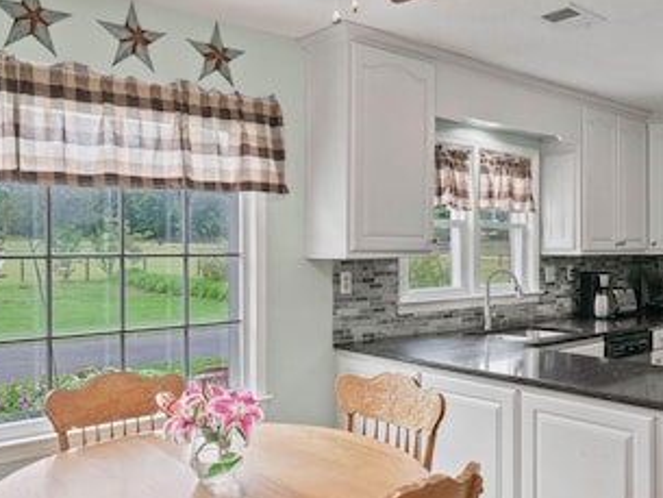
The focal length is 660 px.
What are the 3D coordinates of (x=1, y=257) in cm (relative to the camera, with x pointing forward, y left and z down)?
(250, 123, 4)

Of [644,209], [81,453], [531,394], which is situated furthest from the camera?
[644,209]

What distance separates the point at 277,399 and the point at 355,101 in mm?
1450

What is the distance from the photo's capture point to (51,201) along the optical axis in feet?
8.57

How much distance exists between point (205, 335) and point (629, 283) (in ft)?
12.1

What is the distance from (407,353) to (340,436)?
1004 millimetres

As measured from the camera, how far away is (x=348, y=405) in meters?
2.38

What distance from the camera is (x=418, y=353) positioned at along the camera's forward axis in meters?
3.08

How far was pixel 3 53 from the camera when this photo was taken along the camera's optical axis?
242 cm

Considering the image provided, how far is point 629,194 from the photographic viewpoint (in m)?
4.73

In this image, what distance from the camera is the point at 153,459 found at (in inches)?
76.9

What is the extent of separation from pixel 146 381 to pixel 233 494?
34.8 inches

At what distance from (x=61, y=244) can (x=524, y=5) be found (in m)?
2.13

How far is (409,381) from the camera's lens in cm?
222

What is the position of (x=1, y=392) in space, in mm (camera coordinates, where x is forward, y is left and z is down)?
(2493, 1243, 545)

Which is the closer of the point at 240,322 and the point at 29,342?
the point at 29,342

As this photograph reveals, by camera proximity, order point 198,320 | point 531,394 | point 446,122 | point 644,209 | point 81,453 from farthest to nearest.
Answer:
1. point 644,209
2. point 446,122
3. point 198,320
4. point 531,394
5. point 81,453

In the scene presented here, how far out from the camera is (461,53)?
3.47 m

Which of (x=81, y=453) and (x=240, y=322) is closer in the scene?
(x=81, y=453)

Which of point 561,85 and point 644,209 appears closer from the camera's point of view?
point 561,85

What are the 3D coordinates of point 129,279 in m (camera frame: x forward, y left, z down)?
(2.80, 0.85, 0.13)

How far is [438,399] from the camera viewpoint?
2084mm

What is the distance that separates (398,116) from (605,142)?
2.03m
